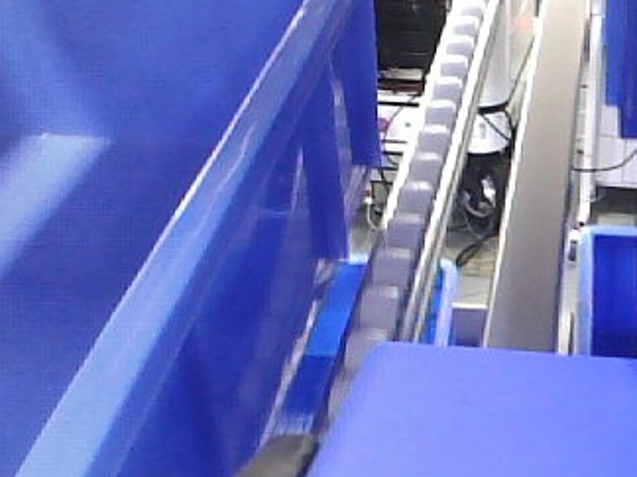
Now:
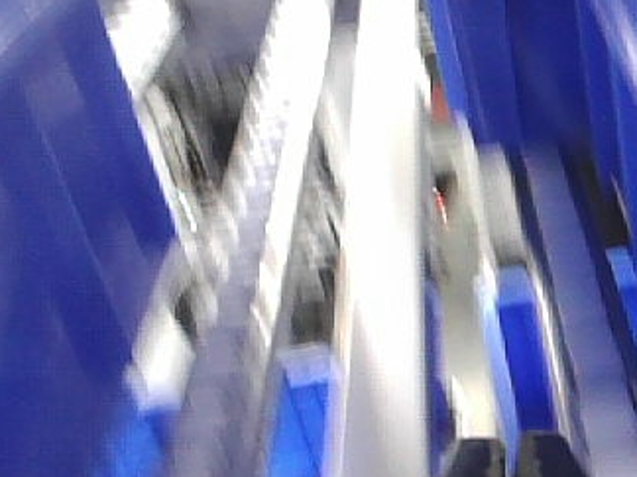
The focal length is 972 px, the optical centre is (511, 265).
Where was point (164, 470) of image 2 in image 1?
[354, 330]
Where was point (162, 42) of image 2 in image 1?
out of view
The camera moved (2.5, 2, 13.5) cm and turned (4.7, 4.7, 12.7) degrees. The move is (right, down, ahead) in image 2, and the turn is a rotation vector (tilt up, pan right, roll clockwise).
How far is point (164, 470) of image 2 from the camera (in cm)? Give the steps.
Same point in image 1: (354, 330)
Lens distortion: small
Corrected for the turn = (354, 330) rotated by (-4.7, -4.7, -12.7) degrees = (297, 455)
Parallax in x = 297 − 164 = 133 px
Pixels from centre = 297 − 511 = -214 px
Depth = (focal length × move right − pixels from centre × move ahead) ÷ parallax = (972 × 2.5 − (-214) × 13.5) ÷ 133 = (2430 − (-2889)) ÷ 133 = 5319 ÷ 133 = 40.0 cm
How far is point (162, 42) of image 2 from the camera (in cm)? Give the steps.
Same point in image 1: out of view, so can't triangulate
Depth ≈ 89.0 cm
